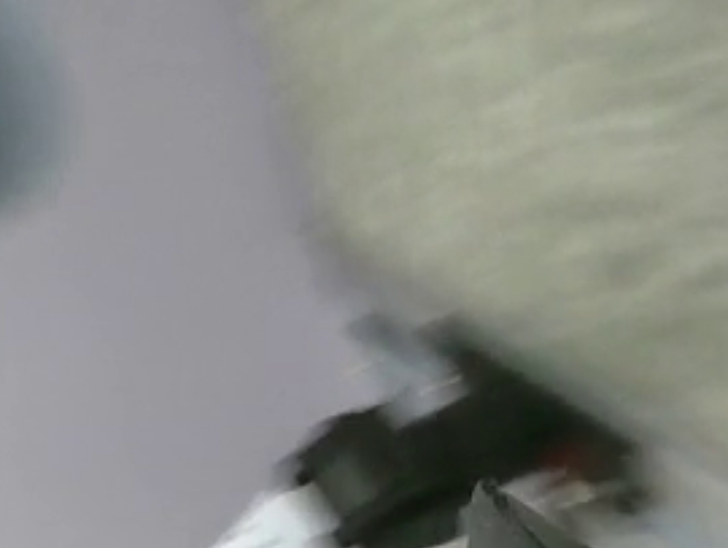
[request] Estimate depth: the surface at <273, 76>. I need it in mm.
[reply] 792
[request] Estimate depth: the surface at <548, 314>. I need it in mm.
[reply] 584
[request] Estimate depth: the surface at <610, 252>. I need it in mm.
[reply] 498
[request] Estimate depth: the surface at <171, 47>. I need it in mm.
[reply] 792
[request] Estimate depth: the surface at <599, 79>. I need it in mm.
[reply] 446
